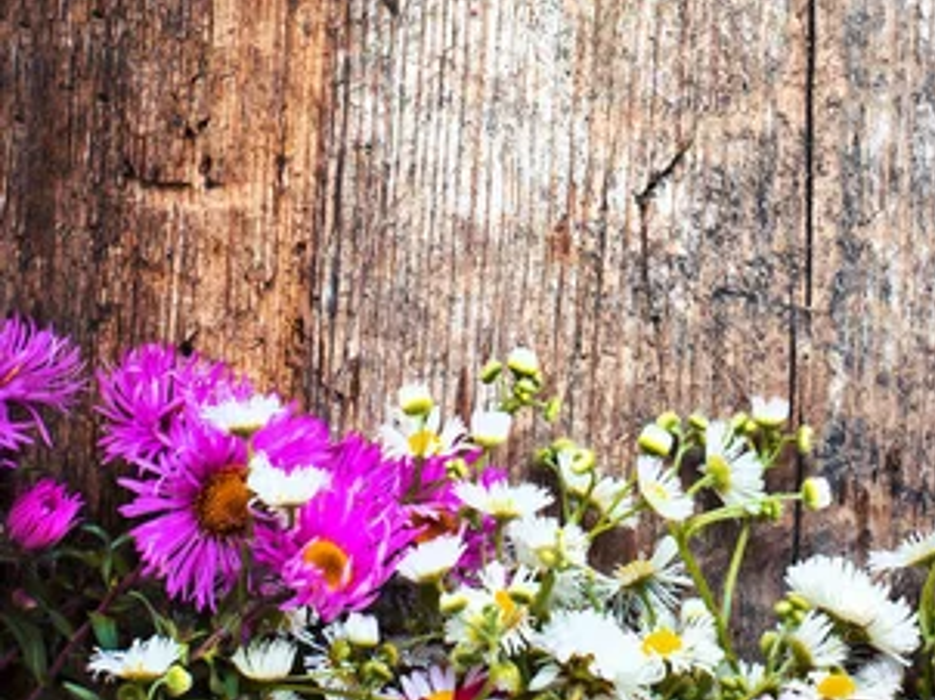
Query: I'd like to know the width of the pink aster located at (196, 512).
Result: ~0.036 meters
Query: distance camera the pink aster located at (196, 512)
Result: ~0.548 meters
